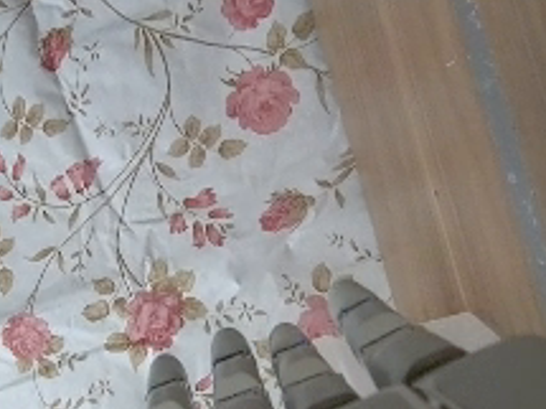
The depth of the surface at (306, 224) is 53 centimeters.
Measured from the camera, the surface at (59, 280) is 52 centimeters away.
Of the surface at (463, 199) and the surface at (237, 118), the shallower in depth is the surface at (463, 199).
